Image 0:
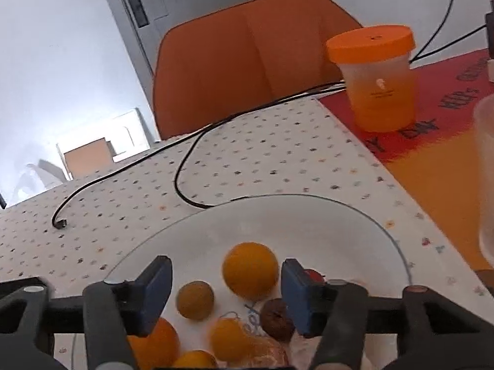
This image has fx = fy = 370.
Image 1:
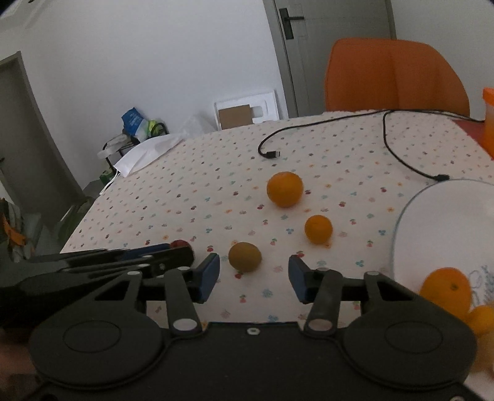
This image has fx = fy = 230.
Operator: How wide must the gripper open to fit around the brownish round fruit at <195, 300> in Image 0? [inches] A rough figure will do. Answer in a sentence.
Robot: The brownish round fruit at <195, 300> in Image 0 measures 1 in across.
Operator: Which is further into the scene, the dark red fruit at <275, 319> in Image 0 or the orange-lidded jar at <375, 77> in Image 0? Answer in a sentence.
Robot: Of the dark red fruit at <275, 319> in Image 0 and the orange-lidded jar at <375, 77> in Image 0, the one farther from the camera is the orange-lidded jar.
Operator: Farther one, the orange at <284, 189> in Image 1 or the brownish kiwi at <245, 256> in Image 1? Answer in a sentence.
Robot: Checking the orange at <284, 189> in Image 1 against the brownish kiwi at <245, 256> in Image 1, the farther from the camera turns out to be the orange.
